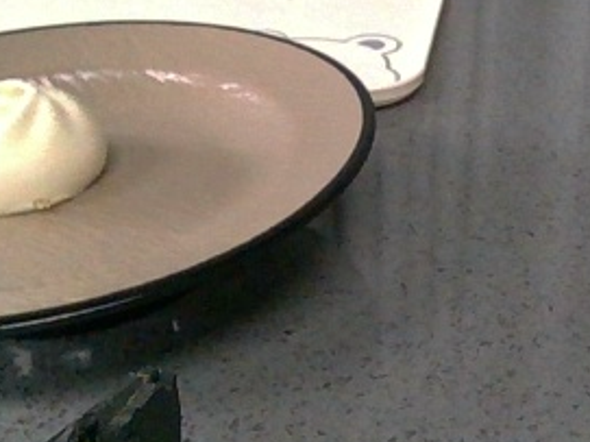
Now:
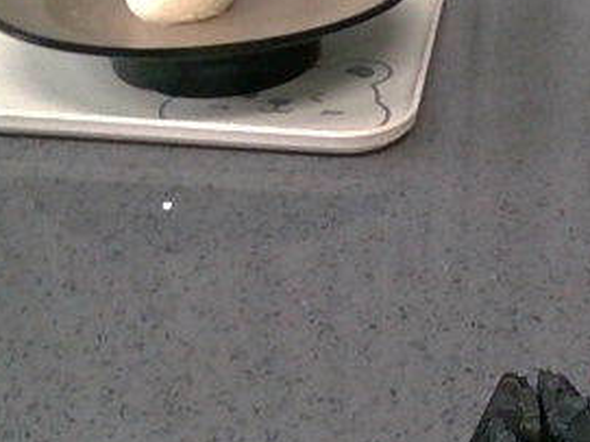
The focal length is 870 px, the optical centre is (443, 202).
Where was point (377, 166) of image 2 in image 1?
[387, 120]
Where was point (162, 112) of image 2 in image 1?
hidden
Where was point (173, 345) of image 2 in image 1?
hidden
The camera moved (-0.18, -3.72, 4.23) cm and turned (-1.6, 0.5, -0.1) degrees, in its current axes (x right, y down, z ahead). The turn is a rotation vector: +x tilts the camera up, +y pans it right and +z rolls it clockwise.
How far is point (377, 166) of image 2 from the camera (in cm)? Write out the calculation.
In image 1: (387, 120)
Lens distortion: small
Without the rotation = (387, 120) rotated by (1.6, -0.5, 0.1) degrees = (379, 95)
Shift in y = 95 - 166 = -71 px
Pixels from centre = 95 - 202 = -107 px
Depth = (focal length * move down - pixels from centre * move ahead) / shift = (870 * (-3.72) - (-107) * 4.23) / (-71) = (-3236.4 - (-452.61)) / (-71) = -2783.79 / (-71) = 39.2 cm
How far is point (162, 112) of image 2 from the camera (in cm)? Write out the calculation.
In image 1: hidden, so can't triangulate
Estimated depth: about 42.3 cm
